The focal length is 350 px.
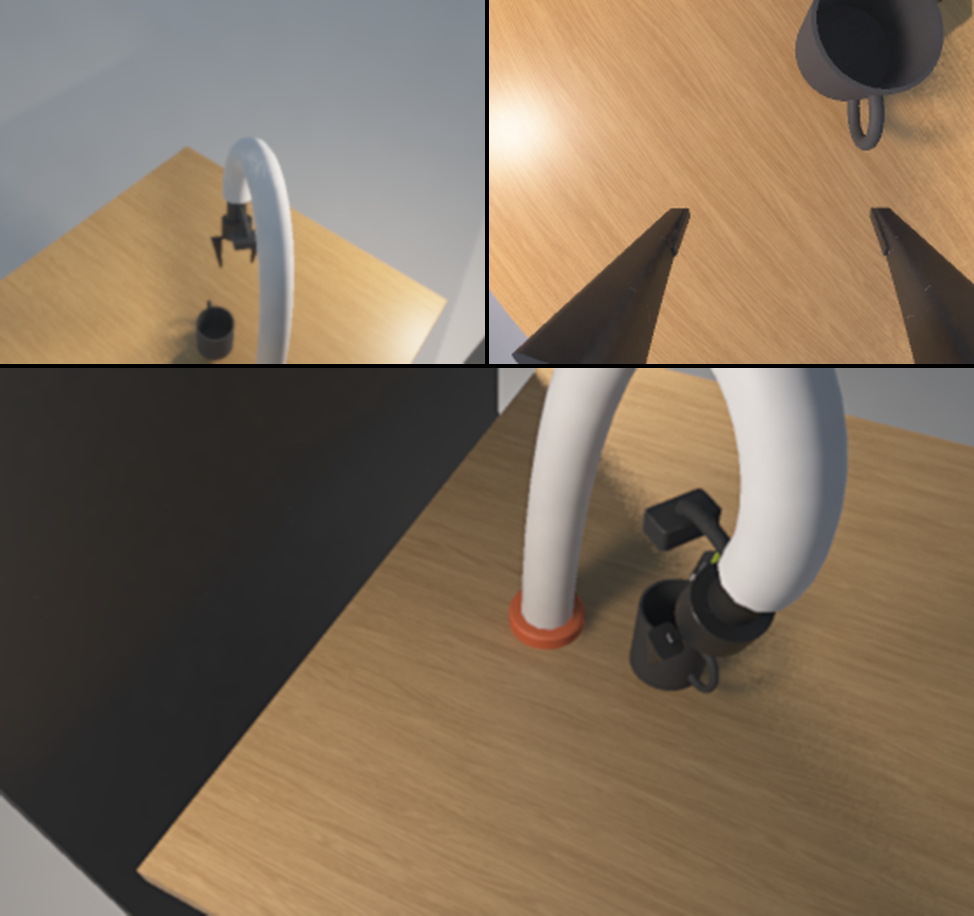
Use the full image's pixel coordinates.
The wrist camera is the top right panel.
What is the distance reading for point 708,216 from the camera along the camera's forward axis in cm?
29.8

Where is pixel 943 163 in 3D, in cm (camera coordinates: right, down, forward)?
(19.0, -1.1, 27.3)

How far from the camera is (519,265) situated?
1.076 feet

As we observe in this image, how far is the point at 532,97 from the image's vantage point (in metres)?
0.293

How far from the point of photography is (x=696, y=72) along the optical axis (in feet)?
0.907

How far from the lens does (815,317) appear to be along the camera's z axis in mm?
309

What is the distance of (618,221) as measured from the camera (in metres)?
0.306

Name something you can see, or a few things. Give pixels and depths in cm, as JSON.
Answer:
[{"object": "mug", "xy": [870, 39], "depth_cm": 25.5}]

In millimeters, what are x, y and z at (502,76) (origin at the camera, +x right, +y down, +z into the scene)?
(-239, -96, 292)

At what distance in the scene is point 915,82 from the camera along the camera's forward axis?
17.7cm

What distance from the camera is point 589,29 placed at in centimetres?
27.7
